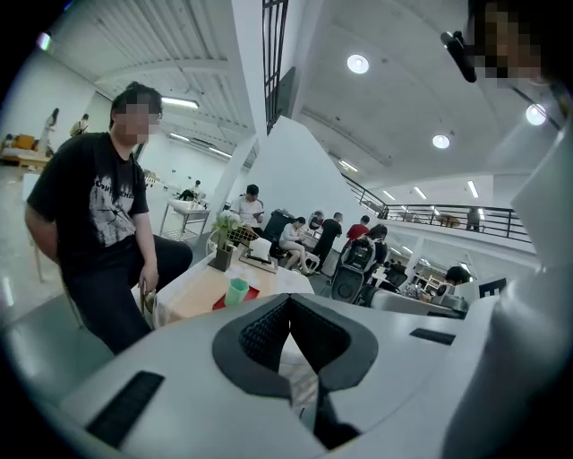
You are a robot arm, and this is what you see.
- From where the camera stands, is the spot at (175, 156) or the spot at (228, 278) closer?
= spot at (228, 278)
- From where the camera stands, is the spot at (350, 151) or the spot at (230, 183) closer?
= spot at (230, 183)
- From where the camera stands, is the spot at (219, 150) or the spot at (370, 164) closer?
= spot at (219, 150)
- What's the range from the camera to the spot at (320, 204) (feet)? Leave out the unit.
= 11.6
- Give the 3D distance separating the spot at (219, 150) and the spot at (370, 164). I need it in feet. Leave out the unit.
= 20.1
